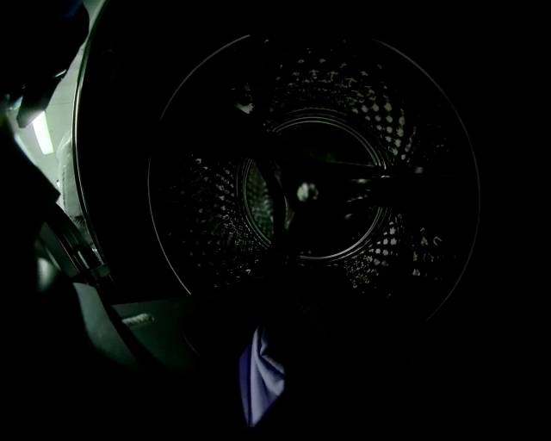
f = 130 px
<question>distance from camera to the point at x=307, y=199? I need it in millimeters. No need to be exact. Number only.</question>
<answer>450</answer>
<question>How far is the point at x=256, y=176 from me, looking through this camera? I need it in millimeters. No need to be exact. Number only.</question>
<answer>462</answer>
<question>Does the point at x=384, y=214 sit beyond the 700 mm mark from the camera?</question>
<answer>no</answer>
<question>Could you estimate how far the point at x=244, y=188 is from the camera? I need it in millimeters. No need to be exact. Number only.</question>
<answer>477</answer>
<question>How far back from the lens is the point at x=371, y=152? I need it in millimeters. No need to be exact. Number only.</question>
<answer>304</answer>
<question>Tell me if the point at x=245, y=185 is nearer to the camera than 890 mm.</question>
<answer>yes</answer>
